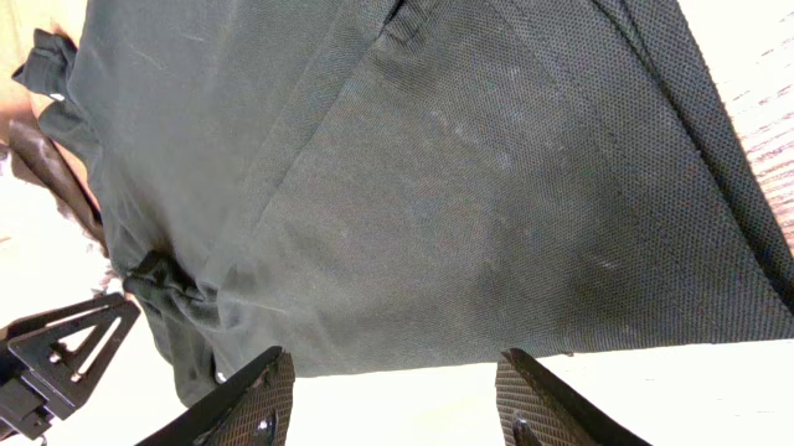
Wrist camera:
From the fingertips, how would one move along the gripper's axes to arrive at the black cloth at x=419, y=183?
0.010 meters right / 0.018 meters up / 0.080 meters forward
